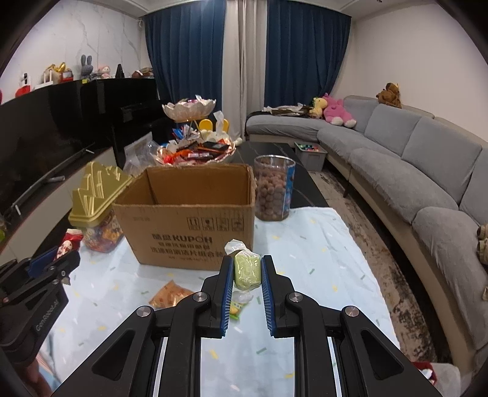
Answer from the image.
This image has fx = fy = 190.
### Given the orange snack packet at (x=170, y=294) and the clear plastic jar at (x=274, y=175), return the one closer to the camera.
The orange snack packet

